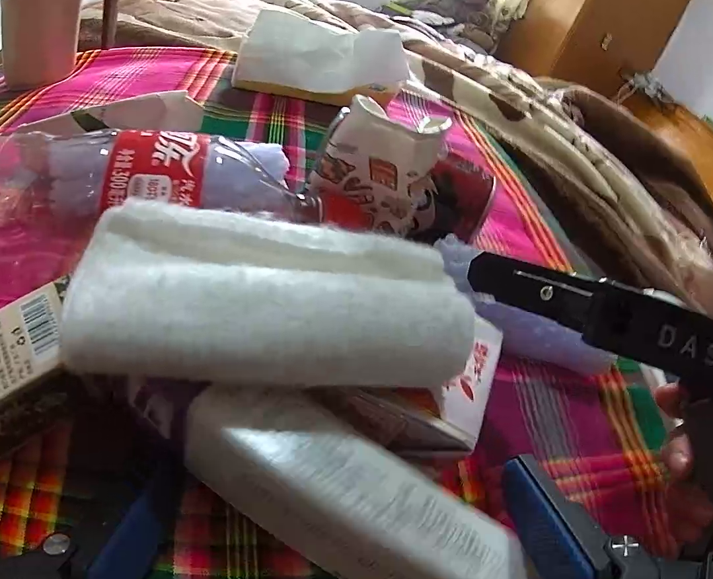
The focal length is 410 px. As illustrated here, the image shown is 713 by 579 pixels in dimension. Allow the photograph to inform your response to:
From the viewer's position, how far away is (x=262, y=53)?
0.27 m

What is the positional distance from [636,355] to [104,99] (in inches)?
13.46

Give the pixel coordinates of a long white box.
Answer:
[361, 503]

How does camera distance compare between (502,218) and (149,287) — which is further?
(502,218)

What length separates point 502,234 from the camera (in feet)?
0.85

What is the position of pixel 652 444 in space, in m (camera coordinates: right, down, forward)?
(0.174, 0.082, 0.177)

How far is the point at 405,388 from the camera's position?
0.10m

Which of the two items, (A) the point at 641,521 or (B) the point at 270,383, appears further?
(A) the point at 641,521

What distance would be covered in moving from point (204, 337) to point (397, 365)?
4.3 cm

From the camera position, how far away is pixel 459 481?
0.13 m

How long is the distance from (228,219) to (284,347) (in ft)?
0.12

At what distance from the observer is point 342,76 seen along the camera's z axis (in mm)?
284

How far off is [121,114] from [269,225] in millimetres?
122

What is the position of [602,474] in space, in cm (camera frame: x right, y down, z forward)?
(11.6, 8.1, 15.0)

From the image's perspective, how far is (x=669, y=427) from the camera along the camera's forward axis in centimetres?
19.5

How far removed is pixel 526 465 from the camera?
0.322ft

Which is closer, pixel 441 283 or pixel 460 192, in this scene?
pixel 441 283

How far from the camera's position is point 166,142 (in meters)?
0.11
